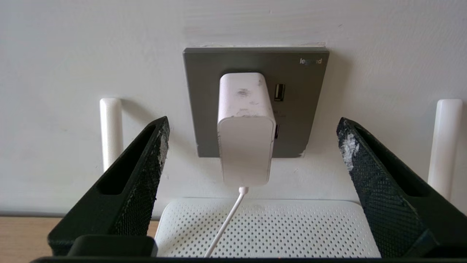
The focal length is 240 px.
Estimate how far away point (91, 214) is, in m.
0.065
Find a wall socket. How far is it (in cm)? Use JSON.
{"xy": [309, 105], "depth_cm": 16.3}
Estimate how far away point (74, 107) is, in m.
0.188
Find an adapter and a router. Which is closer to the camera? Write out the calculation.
Adapter: pixel (244, 129), depth ≈ 12.1 cm
Router: pixel (270, 226), depth ≈ 23.0 cm
Depths: 12.1 < 23.0
Closer to the camera: adapter
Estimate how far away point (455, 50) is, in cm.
14.2
